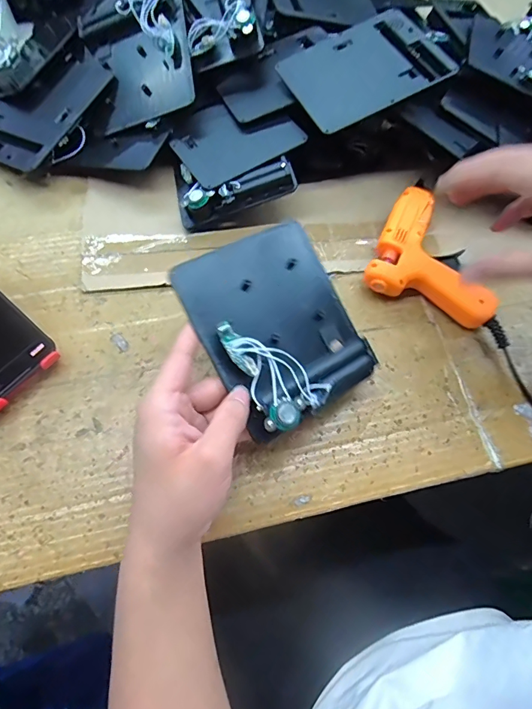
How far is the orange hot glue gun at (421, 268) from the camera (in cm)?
38.2
